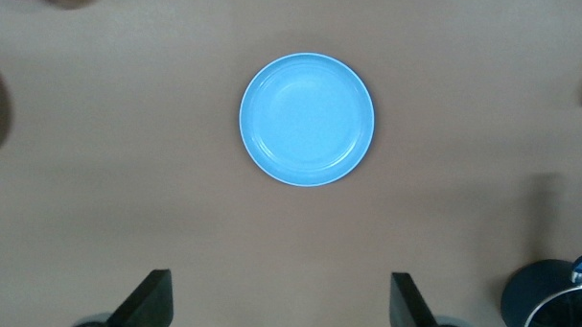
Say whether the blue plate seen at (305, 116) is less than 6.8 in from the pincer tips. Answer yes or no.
No.
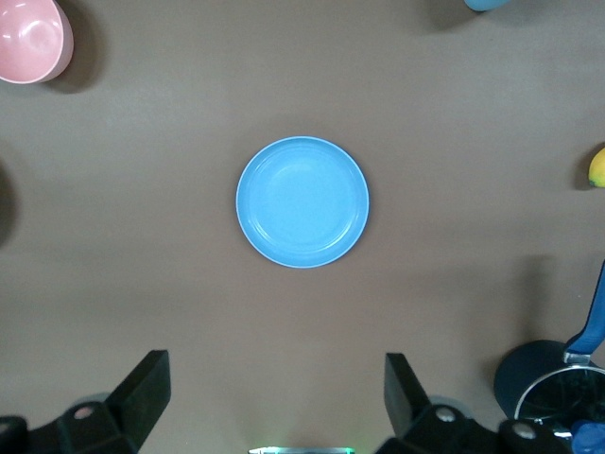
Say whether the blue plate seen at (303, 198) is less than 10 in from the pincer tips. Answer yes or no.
No.
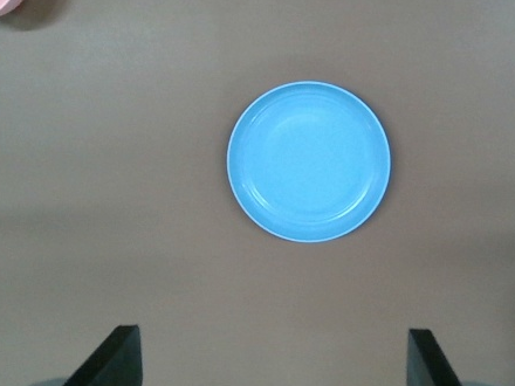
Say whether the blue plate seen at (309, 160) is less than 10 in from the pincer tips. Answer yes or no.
No.
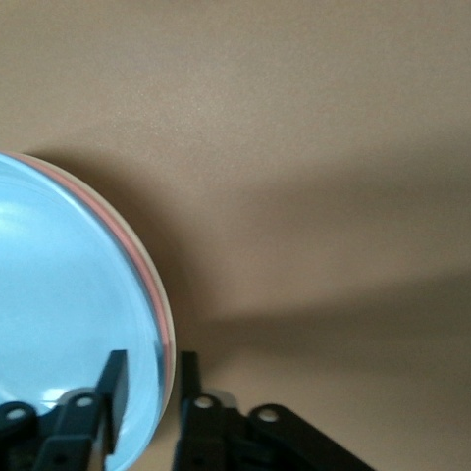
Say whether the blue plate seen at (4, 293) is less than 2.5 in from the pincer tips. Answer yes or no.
No.
